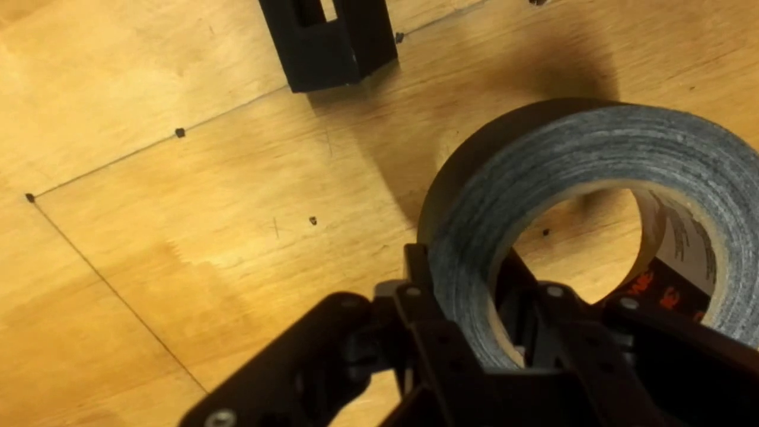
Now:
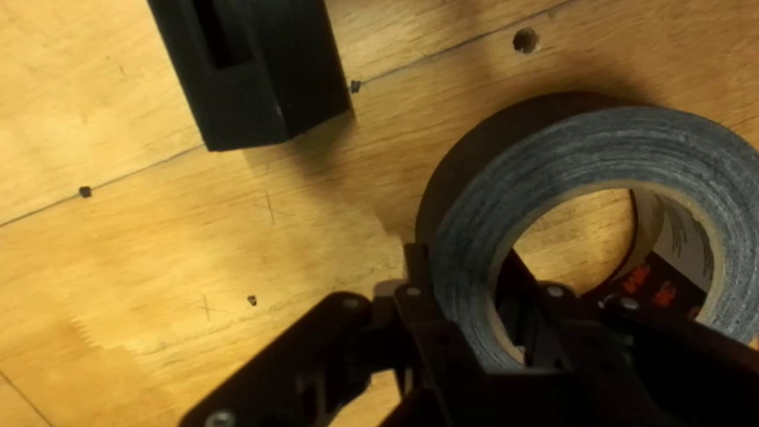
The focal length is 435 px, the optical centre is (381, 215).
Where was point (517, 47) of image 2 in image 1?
[531, 1]
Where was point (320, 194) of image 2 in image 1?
[369, 129]
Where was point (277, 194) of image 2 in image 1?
[334, 130]
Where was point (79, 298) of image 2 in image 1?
[174, 222]
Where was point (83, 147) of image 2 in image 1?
[179, 95]
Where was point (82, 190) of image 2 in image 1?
[177, 131]
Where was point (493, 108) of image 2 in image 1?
[511, 53]
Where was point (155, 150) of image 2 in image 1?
[236, 96]
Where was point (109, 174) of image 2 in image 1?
[200, 117]
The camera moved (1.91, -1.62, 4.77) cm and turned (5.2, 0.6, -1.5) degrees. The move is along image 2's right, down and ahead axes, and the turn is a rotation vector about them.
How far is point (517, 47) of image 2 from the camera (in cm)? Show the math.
In image 1: (531, 1)
Lens distortion: small
Without the rotation = (531, 1) rotated by (-5.2, -0.6, 1.5) degrees = (525, 52)
Parallax in x = 525 - 517 = 8 px, too small to triangulate
Estimated depth ~ 17.2 cm
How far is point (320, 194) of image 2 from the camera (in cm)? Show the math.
In image 1: (369, 129)
Lens distortion: small
Without the rotation = (369, 129) rotated by (-5.2, -0.6, 1.5) degrees = (366, 169)
Parallax in x = 366 - 320 = 46 px
Pixels from centre = 366 - 381 = -15 px
Depth = (focal length * move right - pixels from centre * move ahead) / parallax = (435 * 1.91 - (-15) * 4.77) / 46 = (830.85 - (-71.55)) / 46 = 902.4 / 46 = 19.6 cm
